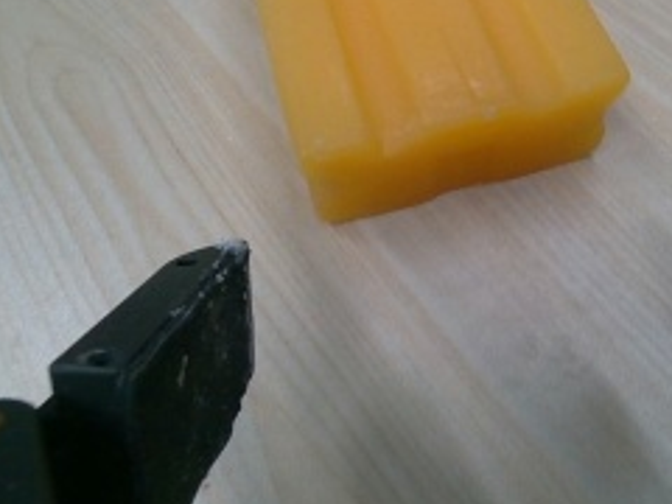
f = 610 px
**What's the distance from my viewpoint to the spot at pixel <116, 469>?**
6.8cm

**What's the distance from my viewpoint to the spot at pixel <413, 259>?**
13.9cm

**What's the distance from my viewpoint to the orange ridged block at <421, 26>?**
12.8cm

**What's the distance from my viewpoint to the spot at pixel <340, 295>?**
13.8cm

**What's the distance from my viewpoint to the spot at pixel <530, 298>?**
13.1cm

